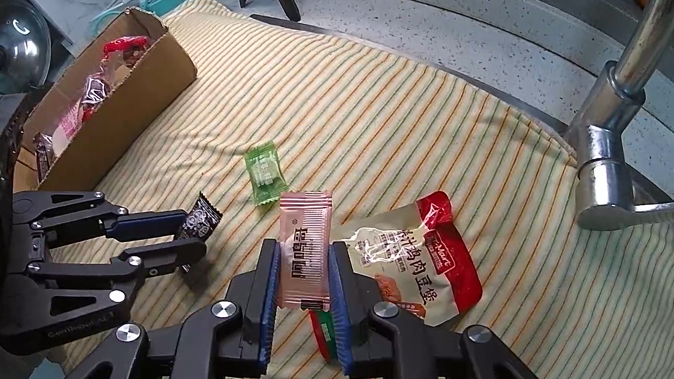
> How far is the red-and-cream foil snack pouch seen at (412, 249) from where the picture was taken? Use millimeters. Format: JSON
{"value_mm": 156}
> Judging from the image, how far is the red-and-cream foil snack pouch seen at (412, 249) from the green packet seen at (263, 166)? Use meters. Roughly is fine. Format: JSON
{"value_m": 0.12}
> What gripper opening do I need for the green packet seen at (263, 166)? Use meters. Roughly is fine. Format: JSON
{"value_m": 0.02}
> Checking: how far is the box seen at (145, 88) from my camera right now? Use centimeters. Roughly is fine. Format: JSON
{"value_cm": 26}
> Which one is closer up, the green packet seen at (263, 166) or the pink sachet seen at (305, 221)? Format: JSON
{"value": "pink sachet"}
